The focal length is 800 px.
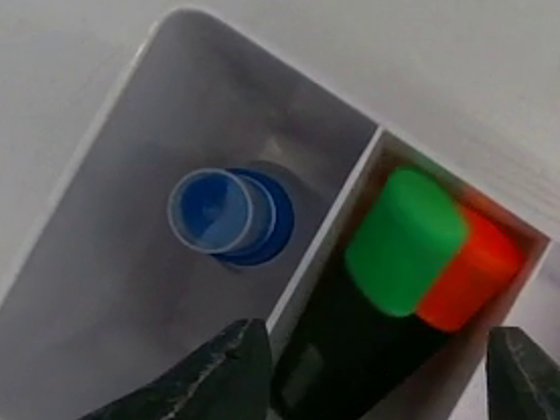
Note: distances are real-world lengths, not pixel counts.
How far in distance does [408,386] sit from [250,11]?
0.490ft

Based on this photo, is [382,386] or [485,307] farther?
[382,386]

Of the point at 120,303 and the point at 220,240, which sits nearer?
the point at 220,240

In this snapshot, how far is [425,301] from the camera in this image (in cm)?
22.1

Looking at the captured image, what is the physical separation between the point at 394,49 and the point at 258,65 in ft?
0.41

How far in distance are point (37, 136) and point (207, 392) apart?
22.6 cm

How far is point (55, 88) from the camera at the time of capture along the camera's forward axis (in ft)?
1.03

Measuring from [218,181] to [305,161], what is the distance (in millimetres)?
97

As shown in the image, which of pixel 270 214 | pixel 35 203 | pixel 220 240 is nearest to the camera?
pixel 220 240

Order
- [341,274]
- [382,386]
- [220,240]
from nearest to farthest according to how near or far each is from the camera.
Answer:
[220,240] → [341,274] → [382,386]

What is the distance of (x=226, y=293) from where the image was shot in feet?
0.97

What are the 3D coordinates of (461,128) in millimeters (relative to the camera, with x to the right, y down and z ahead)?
(67, -30, 288)

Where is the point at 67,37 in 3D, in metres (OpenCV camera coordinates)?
(-0.077, -0.063, 0.313)

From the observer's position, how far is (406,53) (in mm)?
292

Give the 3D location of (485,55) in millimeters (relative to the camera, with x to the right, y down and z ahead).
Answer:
(75, -57, 287)

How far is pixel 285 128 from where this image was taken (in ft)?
0.76

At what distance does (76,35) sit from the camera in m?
0.31

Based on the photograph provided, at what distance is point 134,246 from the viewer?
21.6 centimetres

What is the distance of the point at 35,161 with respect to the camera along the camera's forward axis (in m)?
0.31

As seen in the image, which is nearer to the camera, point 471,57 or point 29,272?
point 29,272

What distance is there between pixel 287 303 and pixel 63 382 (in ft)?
0.20

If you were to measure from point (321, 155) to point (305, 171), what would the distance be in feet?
0.05

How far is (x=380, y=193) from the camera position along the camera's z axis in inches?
8.20
